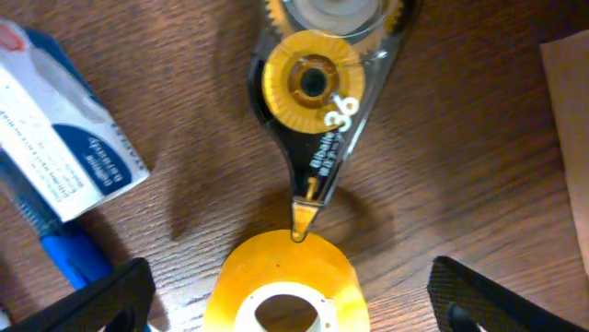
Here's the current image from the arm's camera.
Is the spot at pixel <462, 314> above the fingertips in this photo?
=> no
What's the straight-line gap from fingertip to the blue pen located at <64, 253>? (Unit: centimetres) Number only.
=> 7.5
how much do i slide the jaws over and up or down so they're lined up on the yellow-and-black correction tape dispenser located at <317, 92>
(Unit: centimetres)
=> 0.8 to the right / 5.4 up
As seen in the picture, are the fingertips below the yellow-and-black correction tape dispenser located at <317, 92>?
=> yes
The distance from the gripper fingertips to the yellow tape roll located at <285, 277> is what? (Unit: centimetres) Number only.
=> 0.4
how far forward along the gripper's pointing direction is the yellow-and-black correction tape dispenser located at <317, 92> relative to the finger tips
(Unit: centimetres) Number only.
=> 1.6
